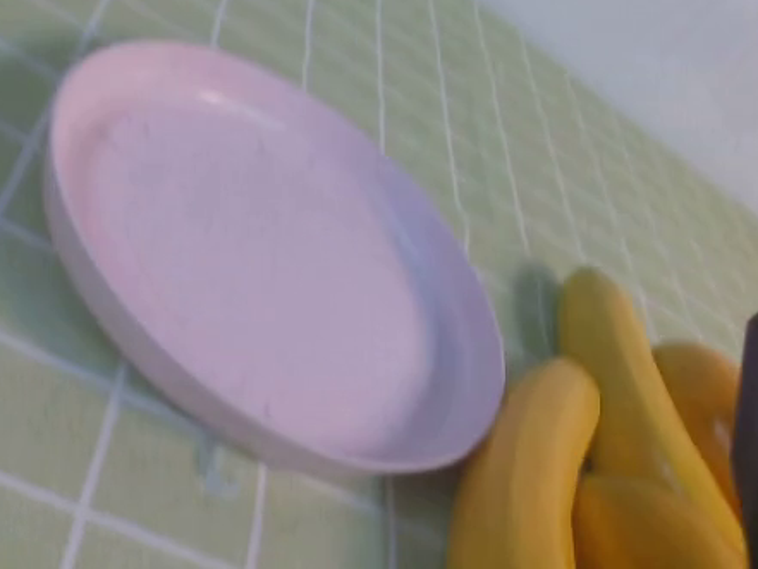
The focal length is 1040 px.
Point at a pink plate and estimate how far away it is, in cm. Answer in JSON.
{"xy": [258, 258], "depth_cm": 36.9}
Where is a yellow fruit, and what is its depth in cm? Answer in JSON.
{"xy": [514, 499], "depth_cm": 32.0}
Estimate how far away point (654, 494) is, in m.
0.356
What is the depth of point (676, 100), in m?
0.847
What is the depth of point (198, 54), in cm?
40.3
